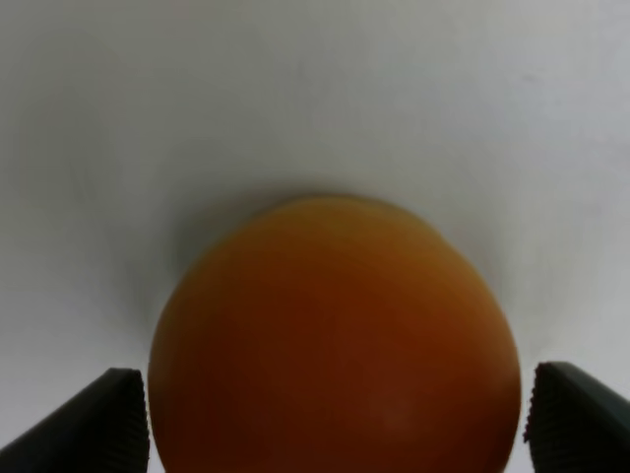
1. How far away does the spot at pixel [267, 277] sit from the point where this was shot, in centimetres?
9.7 cm
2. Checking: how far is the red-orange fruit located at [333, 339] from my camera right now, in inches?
3.6 in
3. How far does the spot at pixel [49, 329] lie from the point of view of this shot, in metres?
0.133 m
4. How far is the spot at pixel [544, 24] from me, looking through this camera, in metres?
0.104 m
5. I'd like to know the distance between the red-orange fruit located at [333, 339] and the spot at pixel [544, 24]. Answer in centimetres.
6.5 cm
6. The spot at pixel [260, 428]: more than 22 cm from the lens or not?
no
